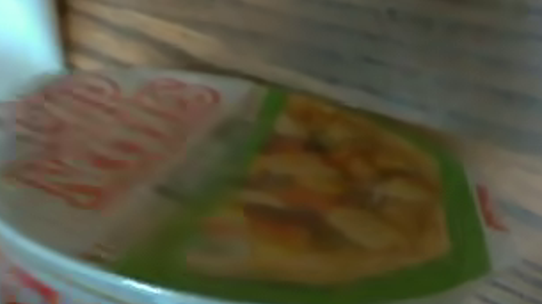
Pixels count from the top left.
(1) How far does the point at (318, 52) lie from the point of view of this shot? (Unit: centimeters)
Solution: Close to 15.0 centimeters.
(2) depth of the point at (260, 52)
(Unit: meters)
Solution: Maybe 0.155 meters.
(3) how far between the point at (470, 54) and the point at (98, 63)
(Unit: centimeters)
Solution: Estimated: 10.3 centimeters.
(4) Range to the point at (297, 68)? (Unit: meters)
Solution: 0.153 meters or so.
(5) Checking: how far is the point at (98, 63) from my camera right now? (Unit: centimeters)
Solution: 17.2 centimeters or so.
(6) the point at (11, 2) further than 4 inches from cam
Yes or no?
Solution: yes
